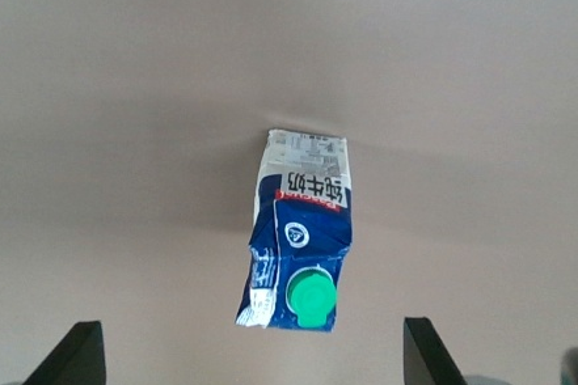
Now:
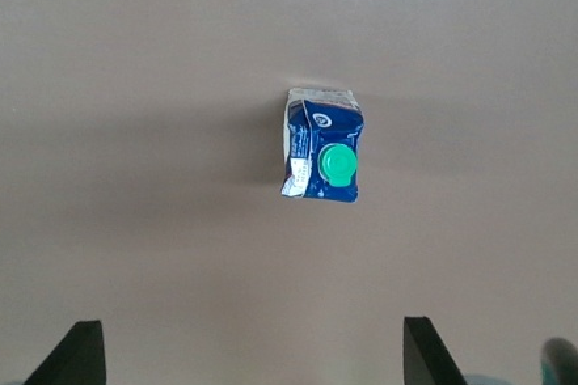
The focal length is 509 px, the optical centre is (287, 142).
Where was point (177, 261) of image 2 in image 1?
[129, 302]
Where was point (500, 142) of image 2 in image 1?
[519, 210]
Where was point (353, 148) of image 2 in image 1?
[334, 276]
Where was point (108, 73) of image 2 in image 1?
[46, 91]
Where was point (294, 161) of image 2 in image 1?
[254, 292]
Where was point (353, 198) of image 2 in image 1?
[329, 328]
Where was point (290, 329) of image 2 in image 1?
[253, 379]
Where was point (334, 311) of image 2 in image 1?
[304, 366]
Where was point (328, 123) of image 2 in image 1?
[304, 240]
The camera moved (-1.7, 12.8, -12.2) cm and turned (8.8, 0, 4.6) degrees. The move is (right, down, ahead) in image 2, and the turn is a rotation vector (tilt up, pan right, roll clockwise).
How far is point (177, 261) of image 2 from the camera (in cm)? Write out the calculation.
Same point in image 1: (129, 302)
Lens distortion: small
With the camera's turn undone = (129, 302) rotated by (-8.8, 0, -4.6) degrees = (136, 406)
Shift in y = 406 - 261 = 145 px
Pixels from centre = 406 - 142 = 264 px
Depth = (focal length * move down - pixels from centre * move ahead) / shift = (509 * 12.8 - 264 * (-12.2)) / 145 = (6515.2 - (-3220.8)) / 145 = 9736 / 145 = 67.1 cm
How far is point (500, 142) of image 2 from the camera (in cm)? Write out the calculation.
Same point in image 1: (519, 210)
Lens distortion: small
With the camera's turn undone = (519, 210) rotated by (-8.8, 0, -4.6) degrees = (534, 272)
Shift in y = 272 - 142 = 130 px
Pixels from centre = 272 - 142 = 130 px
Depth = (focal length * move down - pixels from centre * move ahead) / shift = (509 * 12.8 - 130 * (-12.2)) / 130 = (6515.2 - (-1586)) / 130 = 8101.2 / 130 = 62.3 cm
